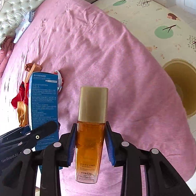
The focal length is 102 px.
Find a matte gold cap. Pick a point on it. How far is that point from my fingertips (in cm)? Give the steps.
Where the fingertips would meet: at (91, 127), depth ~ 12.9 cm
Matte gold cap: at (93, 104), depth ~ 9.7 cm
Ahead = object depth - fingertip depth = 9.7 - 12.9 = -3.2 cm
Right of the fingertips ~ 0.2 cm
Down from the fingertips ~ -3.2 cm
Distance = sqrt(ahead**2 + right**2 + down**2) = sqrt((-3.2)**2 + 0.2**2 + (-3.2)**2) = 4.5 cm
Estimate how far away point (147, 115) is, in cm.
17.9
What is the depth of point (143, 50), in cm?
20.5
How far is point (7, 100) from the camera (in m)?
0.733
